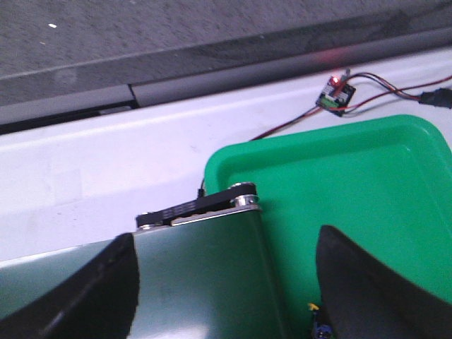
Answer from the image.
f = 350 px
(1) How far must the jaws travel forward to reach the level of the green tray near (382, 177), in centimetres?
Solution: 25.4 cm
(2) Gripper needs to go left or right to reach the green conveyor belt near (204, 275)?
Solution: Left
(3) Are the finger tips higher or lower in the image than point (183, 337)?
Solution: Higher
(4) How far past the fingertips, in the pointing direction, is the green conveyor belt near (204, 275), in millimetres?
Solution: 131 mm
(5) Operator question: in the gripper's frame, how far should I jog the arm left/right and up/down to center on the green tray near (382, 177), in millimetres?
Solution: Right by 168 mm, down by 79 mm
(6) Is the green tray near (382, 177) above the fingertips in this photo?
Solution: Yes
